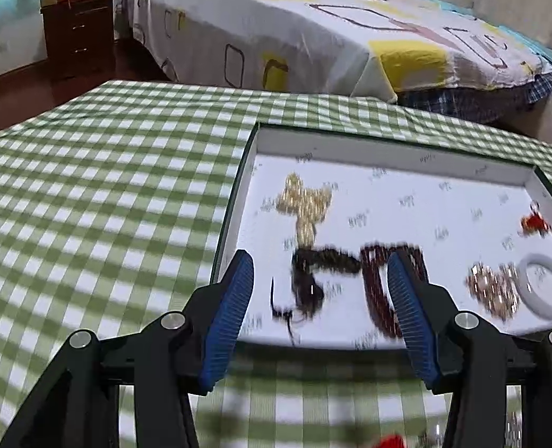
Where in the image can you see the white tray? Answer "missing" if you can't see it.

<445, 224>

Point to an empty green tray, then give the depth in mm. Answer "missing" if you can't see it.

missing

